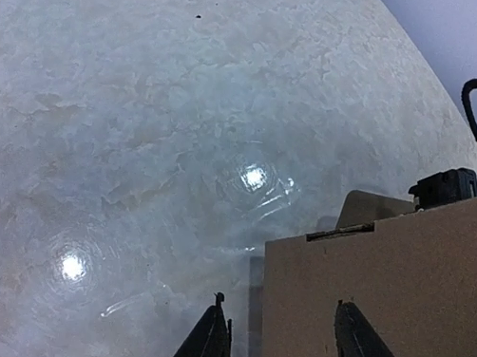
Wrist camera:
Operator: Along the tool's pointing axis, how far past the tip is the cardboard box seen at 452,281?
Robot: That'd be 1.3 cm.
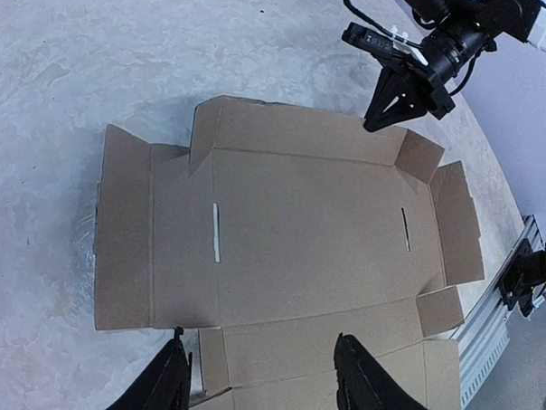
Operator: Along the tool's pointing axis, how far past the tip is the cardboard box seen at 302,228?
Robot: That'd be 22.1 cm.
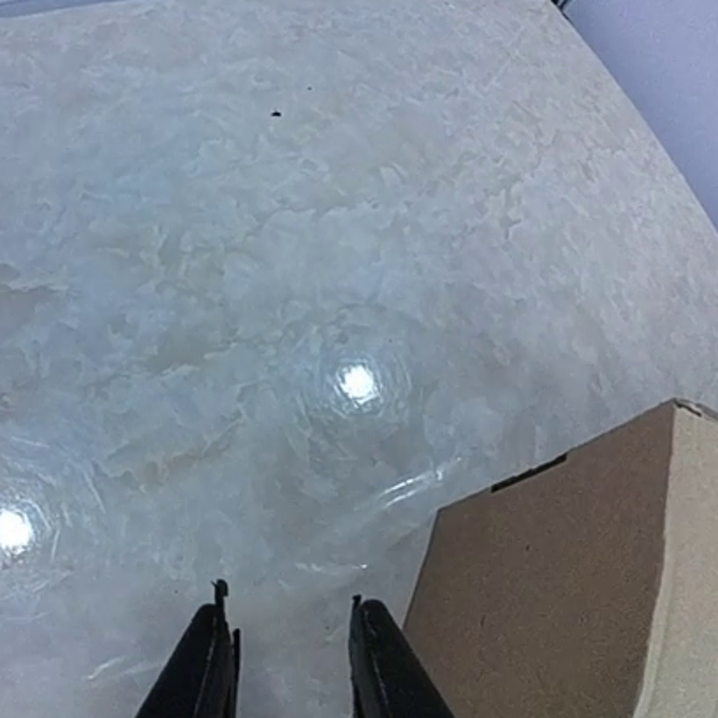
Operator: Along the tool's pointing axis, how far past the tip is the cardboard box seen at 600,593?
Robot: That'd be 4.2 cm.
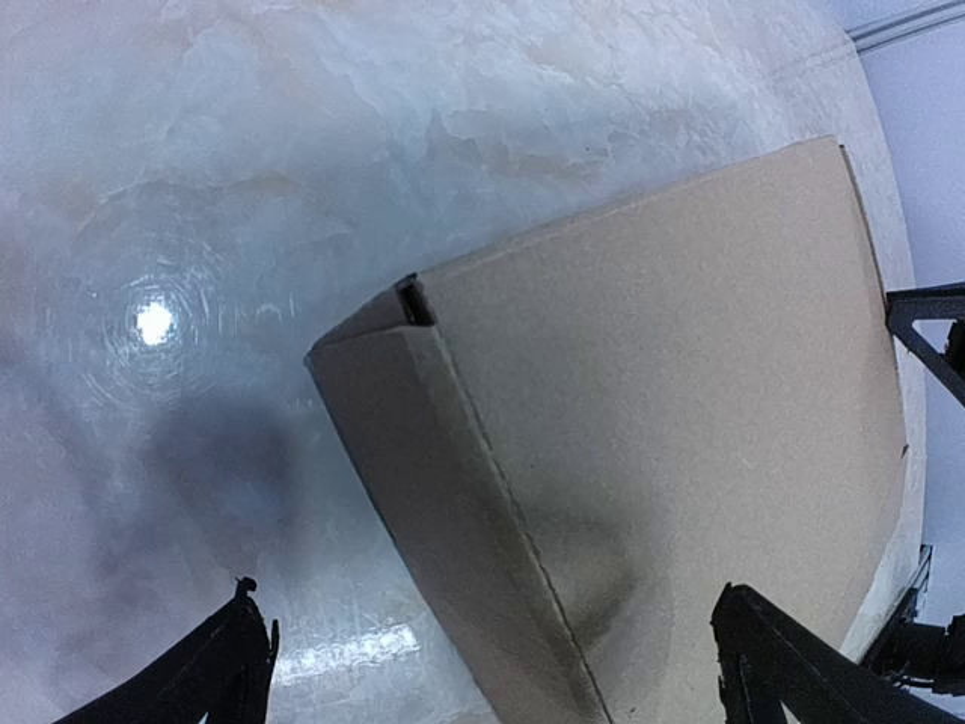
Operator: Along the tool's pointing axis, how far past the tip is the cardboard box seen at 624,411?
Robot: That'd be 2.8 cm.
